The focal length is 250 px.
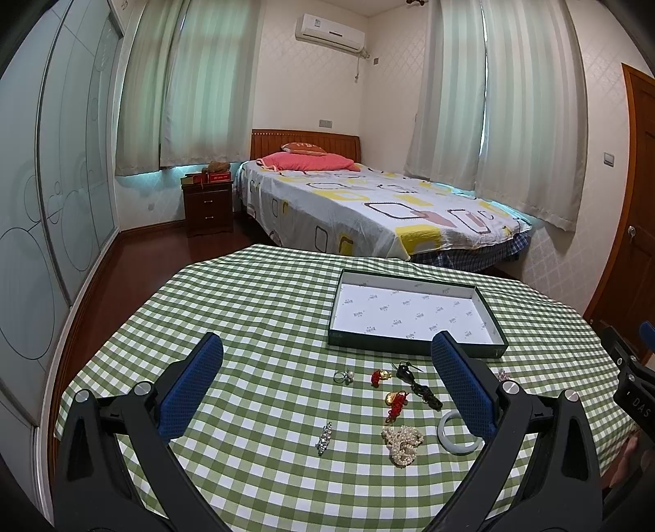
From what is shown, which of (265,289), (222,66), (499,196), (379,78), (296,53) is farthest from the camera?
(379,78)

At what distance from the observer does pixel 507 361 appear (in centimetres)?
35.3

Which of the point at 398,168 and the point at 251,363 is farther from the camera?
the point at 398,168

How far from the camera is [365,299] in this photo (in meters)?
0.517

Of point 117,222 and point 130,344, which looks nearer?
point 130,344

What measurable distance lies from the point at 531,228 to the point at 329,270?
5.570 ft

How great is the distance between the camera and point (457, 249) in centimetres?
92.0

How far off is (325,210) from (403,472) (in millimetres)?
955

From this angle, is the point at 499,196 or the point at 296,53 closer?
the point at 499,196

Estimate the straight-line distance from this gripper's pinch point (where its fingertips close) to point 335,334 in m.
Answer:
0.263

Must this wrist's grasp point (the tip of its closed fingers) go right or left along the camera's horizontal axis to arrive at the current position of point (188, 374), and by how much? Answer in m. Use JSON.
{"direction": "left", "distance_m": 0.051}

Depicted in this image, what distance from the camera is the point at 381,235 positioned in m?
0.779

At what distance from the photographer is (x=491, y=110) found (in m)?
1.368

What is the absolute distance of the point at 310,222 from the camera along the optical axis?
1.131 meters

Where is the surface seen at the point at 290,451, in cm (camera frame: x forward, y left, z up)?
(22.7, 4.2, -21.2)

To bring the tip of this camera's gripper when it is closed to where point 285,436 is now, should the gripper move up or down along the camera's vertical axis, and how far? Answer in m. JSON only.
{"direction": "down", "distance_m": 0.168}

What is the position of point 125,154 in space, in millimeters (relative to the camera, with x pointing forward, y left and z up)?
(1564, 1818, 986)

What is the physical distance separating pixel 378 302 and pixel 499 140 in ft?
5.817

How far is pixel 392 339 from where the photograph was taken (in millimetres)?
368

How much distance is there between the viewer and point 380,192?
4.407 ft

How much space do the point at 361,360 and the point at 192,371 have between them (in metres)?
0.326

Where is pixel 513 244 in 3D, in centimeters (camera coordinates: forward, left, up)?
(130.6, -119.5, 13.0)

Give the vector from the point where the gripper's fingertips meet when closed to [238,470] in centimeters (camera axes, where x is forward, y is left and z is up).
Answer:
(6.3, 9.7, -19.0)

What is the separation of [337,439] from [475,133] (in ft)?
7.028

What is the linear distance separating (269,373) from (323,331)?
0.128 metres

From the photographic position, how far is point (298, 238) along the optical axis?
4.186 feet

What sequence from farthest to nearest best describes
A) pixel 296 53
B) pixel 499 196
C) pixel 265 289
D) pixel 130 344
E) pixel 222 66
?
pixel 296 53 > pixel 222 66 > pixel 499 196 > pixel 265 289 > pixel 130 344
